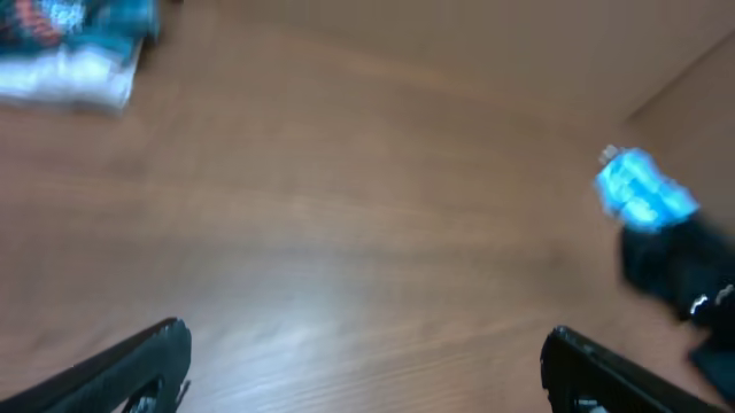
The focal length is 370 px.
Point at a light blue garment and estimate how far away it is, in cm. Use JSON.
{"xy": [644, 199], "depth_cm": 77.1}
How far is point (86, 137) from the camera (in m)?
0.398
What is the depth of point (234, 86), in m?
0.525
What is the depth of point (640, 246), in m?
0.643
